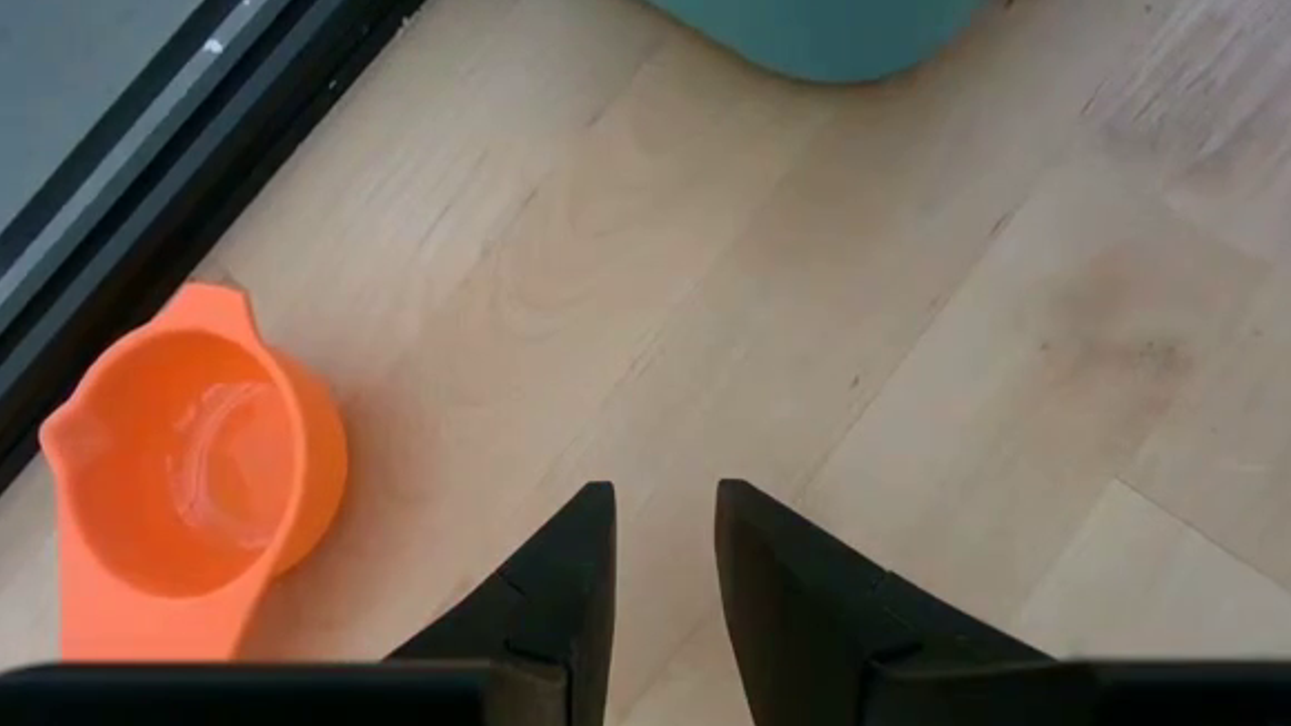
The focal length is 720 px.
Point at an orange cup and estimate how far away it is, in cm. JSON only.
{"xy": [196, 473], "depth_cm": 17.4}
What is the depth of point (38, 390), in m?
0.18
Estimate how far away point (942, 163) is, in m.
0.16
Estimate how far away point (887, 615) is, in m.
0.07
